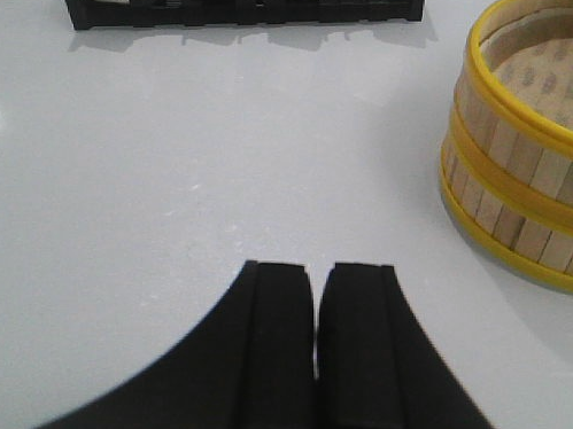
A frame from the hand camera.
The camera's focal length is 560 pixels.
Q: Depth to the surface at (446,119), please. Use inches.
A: 20.8 in
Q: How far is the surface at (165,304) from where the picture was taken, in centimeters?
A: 40.4 cm
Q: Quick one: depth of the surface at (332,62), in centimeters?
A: 59.7 cm
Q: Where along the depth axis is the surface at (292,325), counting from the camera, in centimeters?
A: 9.4 cm
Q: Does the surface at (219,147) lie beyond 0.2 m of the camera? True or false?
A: true
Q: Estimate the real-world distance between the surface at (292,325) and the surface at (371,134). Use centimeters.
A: 43.9 cm
